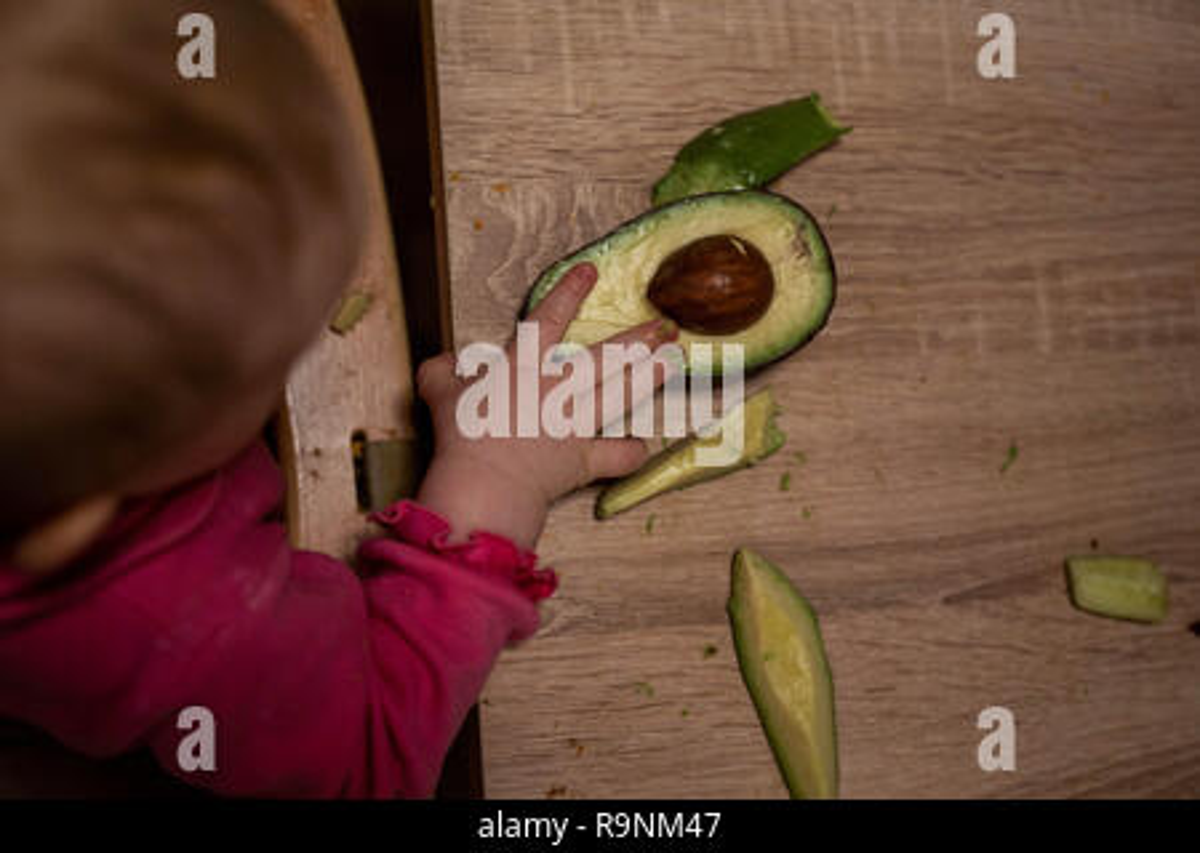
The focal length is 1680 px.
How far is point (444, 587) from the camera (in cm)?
54.2
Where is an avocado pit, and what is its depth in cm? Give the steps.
Location: (713, 286)
Endpoints: (646, 294), (774, 281)
Size in the image = sqrt((774 - 646)^2 + (294 - 281)^2) = 129 px
Physical size ≈ 4.3 cm
Distance = focal length * physical size / size in the image = 1680 * 4.3 / 129 = 56.0 cm
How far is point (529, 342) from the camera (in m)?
0.567
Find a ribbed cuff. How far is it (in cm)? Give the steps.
Location: (470, 550)
Endpoints: (374, 513), (556, 585)
Size in the image = sqrt((556 - 374)^2 + (585 - 513)^2) = 196 px
Physical size ≈ 6.3 cm
Distance = focal length * physical size / size in the image = 1680 * 6.3 / 196 = 54.0 cm
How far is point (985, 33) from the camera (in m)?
0.613
